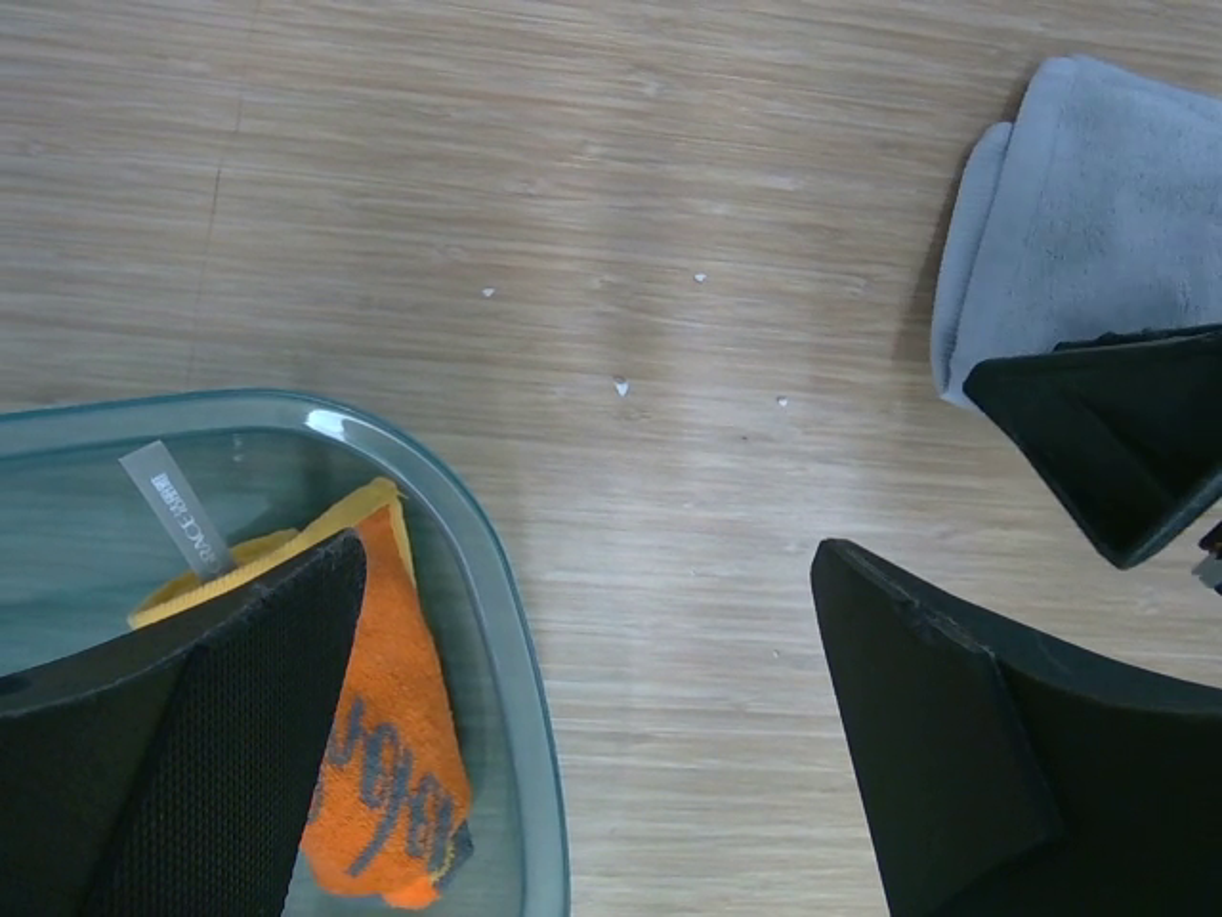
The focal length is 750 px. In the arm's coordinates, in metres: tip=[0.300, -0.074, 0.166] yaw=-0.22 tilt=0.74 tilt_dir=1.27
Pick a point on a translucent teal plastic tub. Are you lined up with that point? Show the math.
Translucent teal plastic tub: pixel (270, 459)
Where the gripper would land if lowered straight down: (569, 453)
Offset right in the picture ≈ -0.116 m
Offset up in the picture ≈ -0.001 m
Picture right, in the arm's axes = (cos(yaw), sin(yaw)) = (cos(-0.22), sin(-0.22)) = (0.976, -0.218)
Picture up, in the arm's axes = (-sin(yaw), cos(yaw)) = (0.218, 0.976)
Move = offset right * picture right + offset up * picture up = -0.116 * (0.976, -0.218) + (-0.001) * (0.218, 0.976) = (-0.113, 0.024) m
New position = tip + move = (0.300, -0.074) + (-0.113, 0.024) = (0.187, -0.050) m
Distance to move = sqrt((-0.113)^2 + 0.024^2) = 0.116 m
Lined up (within 0.02 m)? 0.116 >= 0.02, so no
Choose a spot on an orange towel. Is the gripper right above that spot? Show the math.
Orange towel: pixel (384, 835)
Where the gripper would land if lowered straight down: (569, 453)
Offset right in the picture ≈ -0.066 m
Offset up in the picture ≈ -0.125 m
Picture right, in the arm's axes = (cos(yaw), sin(yaw)) = (cos(-0.22), sin(-0.22)) = (0.976, -0.218)
Picture up, in the arm's axes = (-sin(yaw), cos(yaw)) = (0.218, 0.976)
Move = offset right * picture right + offset up * picture up = -0.066 * (0.976, -0.218) + (-0.125) * (0.218, 0.976) = (-0.092, -0.108) m
New position = tip + move = (0.300, -0.074) + (-0.092, -0.108) = (0.208, -0.182) m
Distance to move = sqrt((-0.092)^2 + (-0.108)^2) = 0.142 m
Lined up (within 0.02 m)? 0.142 >= 0.02, so no
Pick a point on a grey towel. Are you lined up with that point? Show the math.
Grey towel: pixel (1083, 237)
Where the gripper would land if lowered straight down: (569, 453)
Offset right in the picture ≈ 0.205 m
Offset up in the picture ≈ 0.087 m
Picture right, in the arm's axes = (cos(yaw), sin(yaw)) = (cos(-0.22), sin(-0.22)) = (0.976, -0.218)
Picture up, in the arm's axes = (-sin(yaw), cos(yaw)) = (0.218, 0.976)
Move = offset right * picture right + offset up * picture up = 0.205 * (0.976, -0.218) + 0.087 * (0.218, 0.976) = (0.219, 0.040) m
New position = tip + move = (0.300, -0.074) + (0.219, 0.040) = (0.519, -0.034) m
Distance to move = sqrt(0.219^2 + 0.040^2) = 0.223 m
Lined up (within 0.02 m)? 0.223 >= 0.02, so no
